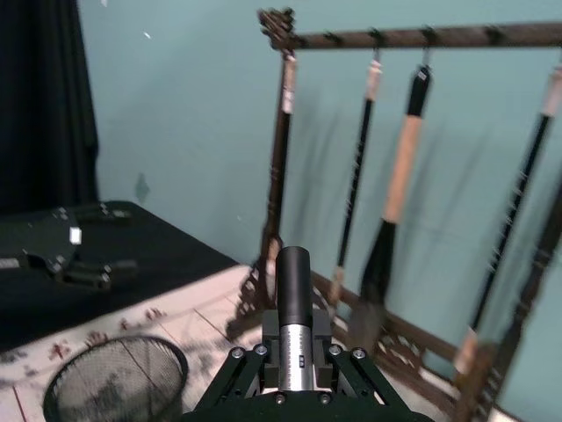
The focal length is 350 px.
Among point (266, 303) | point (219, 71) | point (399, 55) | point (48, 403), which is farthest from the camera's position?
point (219, 71)

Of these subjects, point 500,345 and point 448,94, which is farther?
point 448,94

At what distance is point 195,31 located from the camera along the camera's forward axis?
56.5 cm

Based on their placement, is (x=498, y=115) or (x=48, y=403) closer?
(x=48, y=403)

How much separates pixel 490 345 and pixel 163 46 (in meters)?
0.658

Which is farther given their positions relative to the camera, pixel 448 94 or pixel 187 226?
pixel 187 226

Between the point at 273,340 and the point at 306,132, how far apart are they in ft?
1.154

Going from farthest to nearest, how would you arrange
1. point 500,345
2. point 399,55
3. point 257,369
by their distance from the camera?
point 399,55, point 500,345, point 257,369

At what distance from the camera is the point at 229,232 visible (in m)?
0.612

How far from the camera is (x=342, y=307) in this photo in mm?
429

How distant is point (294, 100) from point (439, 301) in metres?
0.306

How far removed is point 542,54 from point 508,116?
52 mm

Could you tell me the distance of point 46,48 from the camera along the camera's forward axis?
773 mm

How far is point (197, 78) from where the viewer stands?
0.586 meters

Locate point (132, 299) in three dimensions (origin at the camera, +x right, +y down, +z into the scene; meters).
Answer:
(-0.199, 0.119, 0.466)

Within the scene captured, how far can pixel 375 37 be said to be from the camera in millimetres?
261

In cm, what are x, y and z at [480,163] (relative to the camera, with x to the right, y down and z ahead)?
(19.5, -4.6, 33.2)

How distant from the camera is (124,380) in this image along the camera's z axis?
0.277m

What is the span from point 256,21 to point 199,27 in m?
0.127

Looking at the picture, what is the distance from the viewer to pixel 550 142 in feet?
0.964

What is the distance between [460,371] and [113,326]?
1.212 feet

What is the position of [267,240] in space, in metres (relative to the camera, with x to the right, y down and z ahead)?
(-0.013, 0.033, 0.392)

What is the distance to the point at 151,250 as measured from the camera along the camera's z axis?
607mm
